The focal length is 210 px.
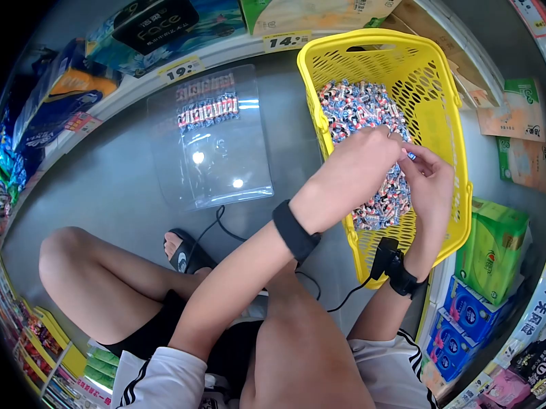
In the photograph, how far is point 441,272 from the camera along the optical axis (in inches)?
19.08

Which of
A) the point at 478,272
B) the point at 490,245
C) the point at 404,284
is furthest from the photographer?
the point at 478,272

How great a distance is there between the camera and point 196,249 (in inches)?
21.86

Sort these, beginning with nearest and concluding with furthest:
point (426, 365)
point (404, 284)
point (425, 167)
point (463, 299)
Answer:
1. point (404, 284)
2. point (425, 167)
3. point (463, 299)
4. point (426, 365)

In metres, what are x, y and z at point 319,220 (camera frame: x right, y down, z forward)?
(0.047, 0.016, 0.210)

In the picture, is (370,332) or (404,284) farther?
(370,332)

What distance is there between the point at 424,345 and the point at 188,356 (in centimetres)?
96.4

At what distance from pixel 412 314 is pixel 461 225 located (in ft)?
2.003

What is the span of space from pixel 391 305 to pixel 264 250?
0.221m

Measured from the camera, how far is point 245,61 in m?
0.446

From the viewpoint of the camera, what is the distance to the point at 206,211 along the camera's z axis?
0.566 m

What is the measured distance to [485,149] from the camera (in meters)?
0.360

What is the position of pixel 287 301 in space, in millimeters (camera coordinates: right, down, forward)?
(20, 149, 300)

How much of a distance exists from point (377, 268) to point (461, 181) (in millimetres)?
278

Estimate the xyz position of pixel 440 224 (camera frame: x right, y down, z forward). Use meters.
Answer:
(0.207, 0.023, 0.200)

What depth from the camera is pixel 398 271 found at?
0.249 m

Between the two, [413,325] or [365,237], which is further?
[413,325]

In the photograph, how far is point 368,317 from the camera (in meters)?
0.291

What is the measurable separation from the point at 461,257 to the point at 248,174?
69.5cm

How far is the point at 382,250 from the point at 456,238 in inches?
10.05

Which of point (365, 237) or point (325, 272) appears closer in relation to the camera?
point (365, 237)

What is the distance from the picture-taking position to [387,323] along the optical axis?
258 millimetres

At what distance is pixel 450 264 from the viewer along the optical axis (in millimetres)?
471
